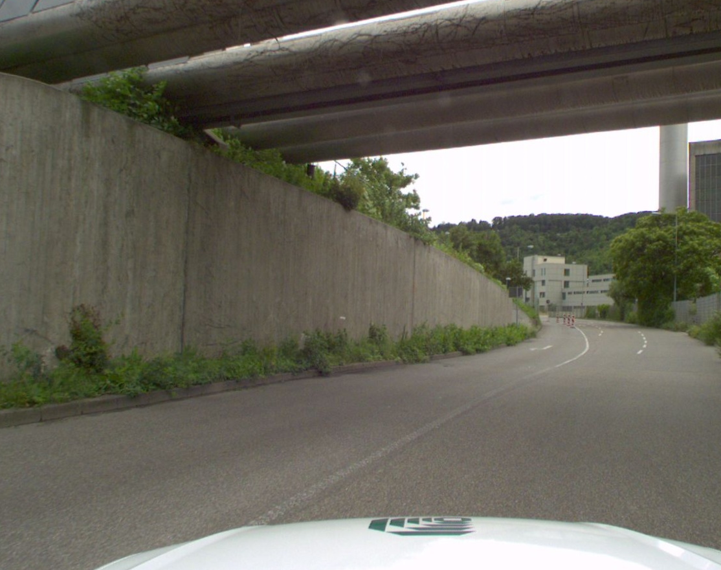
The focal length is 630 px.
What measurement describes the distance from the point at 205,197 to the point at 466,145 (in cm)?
570

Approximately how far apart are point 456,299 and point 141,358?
16.5m

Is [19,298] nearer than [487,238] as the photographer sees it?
Yes

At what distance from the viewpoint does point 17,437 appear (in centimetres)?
671

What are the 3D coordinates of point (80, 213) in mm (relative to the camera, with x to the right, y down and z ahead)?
(-4068, -1042, 9613)

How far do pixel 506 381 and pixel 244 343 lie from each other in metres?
5.02

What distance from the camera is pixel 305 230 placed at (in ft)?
47.9

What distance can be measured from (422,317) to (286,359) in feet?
30.5

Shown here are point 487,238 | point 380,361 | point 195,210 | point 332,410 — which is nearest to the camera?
point 332,410

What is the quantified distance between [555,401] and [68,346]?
267 inches

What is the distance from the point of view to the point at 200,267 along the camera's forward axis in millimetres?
11745

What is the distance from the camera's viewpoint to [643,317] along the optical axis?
234 ft

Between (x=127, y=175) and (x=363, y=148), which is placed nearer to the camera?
(x=127, y=175)

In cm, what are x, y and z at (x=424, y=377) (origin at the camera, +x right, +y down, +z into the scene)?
(129, 176, 1209)

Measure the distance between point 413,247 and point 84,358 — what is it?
12.2 m

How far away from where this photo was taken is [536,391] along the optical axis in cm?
990

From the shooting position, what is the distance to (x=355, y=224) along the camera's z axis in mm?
16569

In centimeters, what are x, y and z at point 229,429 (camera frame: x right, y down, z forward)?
(-142, 157, 713)

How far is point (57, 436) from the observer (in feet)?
22.1

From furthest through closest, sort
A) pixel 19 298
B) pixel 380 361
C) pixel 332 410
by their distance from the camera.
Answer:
pixel 380 361
pixel 19 298
pixel 332 410

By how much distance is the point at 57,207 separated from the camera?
30.5ft

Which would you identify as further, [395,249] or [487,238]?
[487,238]

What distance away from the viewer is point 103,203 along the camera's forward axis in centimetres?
992
